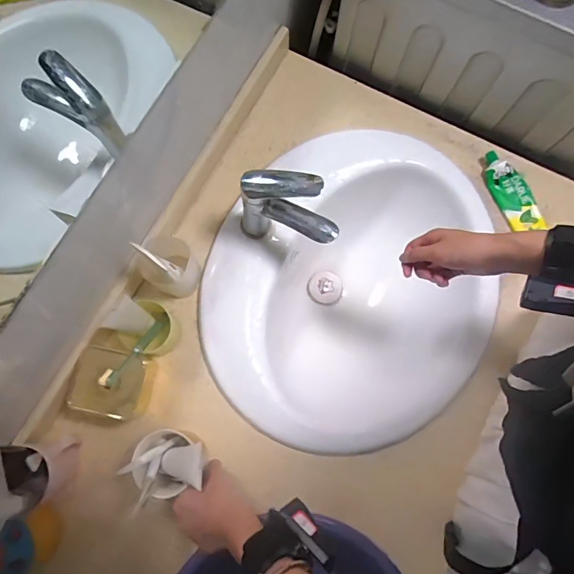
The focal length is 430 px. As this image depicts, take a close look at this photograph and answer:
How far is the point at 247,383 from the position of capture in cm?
66.9

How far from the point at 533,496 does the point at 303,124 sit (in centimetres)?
65.4

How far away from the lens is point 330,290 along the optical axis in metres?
0.859

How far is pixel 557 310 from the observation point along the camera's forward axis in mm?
450

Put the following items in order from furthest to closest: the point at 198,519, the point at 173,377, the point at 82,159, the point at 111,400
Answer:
the point at 82,159 > the point at 173,377 > the point at 111,400 > the point at 198,519

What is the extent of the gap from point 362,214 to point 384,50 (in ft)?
0.960

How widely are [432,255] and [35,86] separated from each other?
2.061ft

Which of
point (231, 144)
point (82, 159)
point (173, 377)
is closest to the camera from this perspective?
point (173, 377)

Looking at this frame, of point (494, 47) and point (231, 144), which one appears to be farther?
point (231, 144)

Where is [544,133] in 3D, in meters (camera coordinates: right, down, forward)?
(0.438, -0.263, 0.739)

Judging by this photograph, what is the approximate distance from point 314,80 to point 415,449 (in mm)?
652

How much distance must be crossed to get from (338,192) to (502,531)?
55.1cm

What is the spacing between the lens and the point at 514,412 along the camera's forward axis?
41.2 cm

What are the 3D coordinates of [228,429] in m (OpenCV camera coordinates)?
(-0.088, 0.216, 0.658)

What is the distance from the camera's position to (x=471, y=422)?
656mm

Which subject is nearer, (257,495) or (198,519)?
(198,519)

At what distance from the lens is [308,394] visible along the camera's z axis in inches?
28.16

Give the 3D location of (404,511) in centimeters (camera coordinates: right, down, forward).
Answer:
(17.5, 33.3, 65.3)

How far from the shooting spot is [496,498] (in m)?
0.471

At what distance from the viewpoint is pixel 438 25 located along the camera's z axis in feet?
2.163

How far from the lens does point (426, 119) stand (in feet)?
2.603

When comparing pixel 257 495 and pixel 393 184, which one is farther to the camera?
pixel 393 184

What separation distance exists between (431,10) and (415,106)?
0.179m
